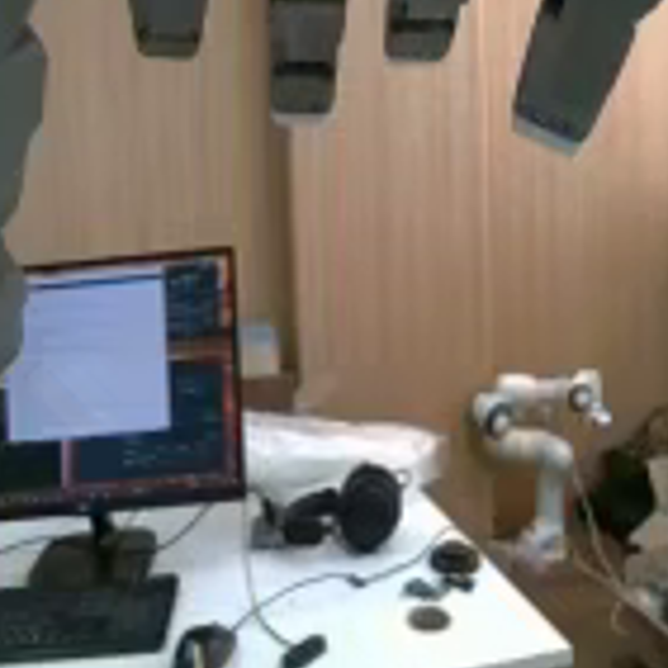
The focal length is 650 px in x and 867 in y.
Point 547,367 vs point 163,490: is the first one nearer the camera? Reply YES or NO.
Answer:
NO.
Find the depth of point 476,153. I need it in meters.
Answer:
2.81
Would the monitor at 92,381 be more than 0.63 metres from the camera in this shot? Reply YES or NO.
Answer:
YES.
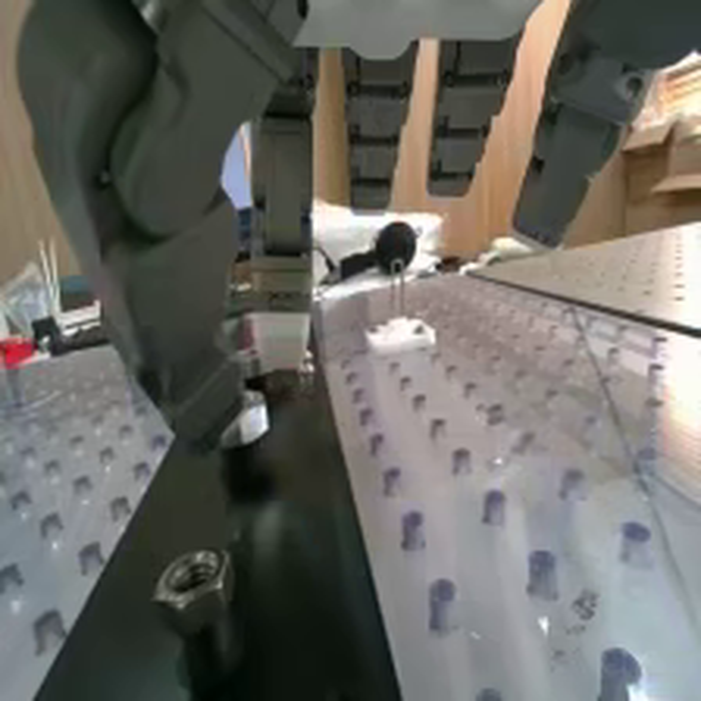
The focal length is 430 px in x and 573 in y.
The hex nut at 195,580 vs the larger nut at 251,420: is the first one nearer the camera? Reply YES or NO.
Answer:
YES.
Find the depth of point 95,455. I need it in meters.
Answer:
0.21
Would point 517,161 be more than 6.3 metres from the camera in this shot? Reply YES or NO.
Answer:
NO.
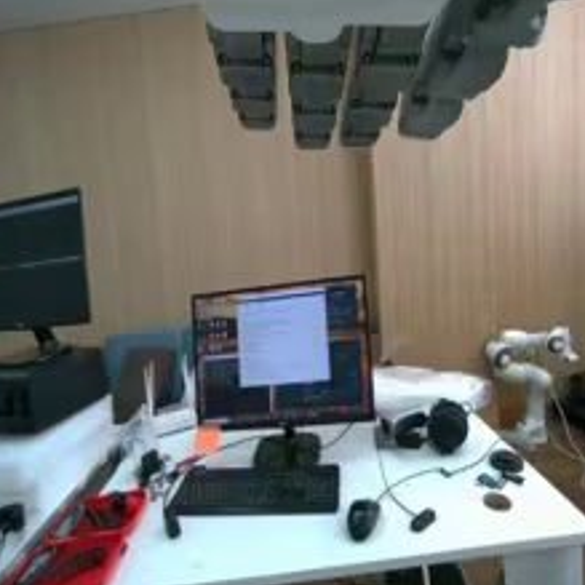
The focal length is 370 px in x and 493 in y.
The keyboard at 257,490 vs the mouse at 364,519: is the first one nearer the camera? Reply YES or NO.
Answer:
NO.
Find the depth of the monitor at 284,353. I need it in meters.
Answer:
1.10
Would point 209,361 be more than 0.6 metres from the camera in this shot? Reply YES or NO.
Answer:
YES.
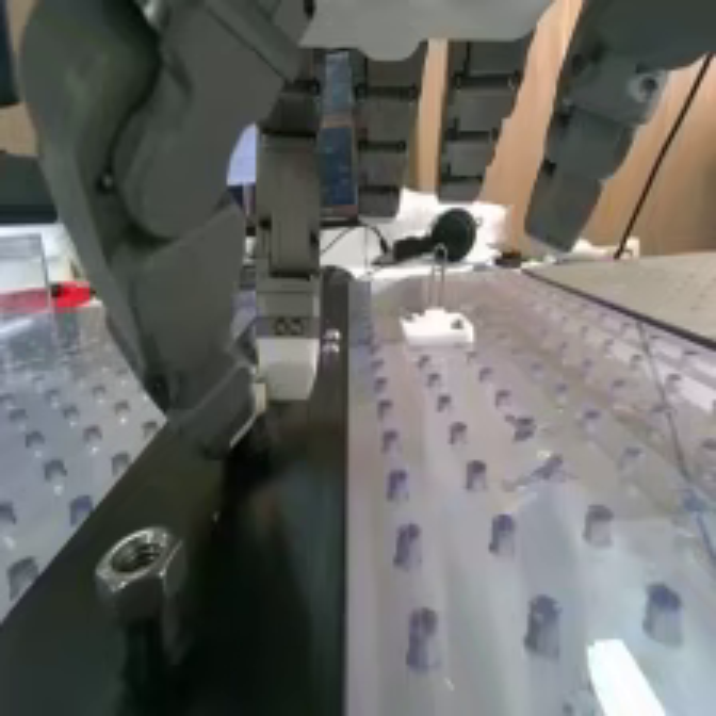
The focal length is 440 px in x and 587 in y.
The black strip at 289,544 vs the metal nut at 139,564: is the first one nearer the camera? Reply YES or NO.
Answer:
NO.
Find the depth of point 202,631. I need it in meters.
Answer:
0.08
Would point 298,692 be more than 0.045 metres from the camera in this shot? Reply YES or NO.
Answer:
YES.
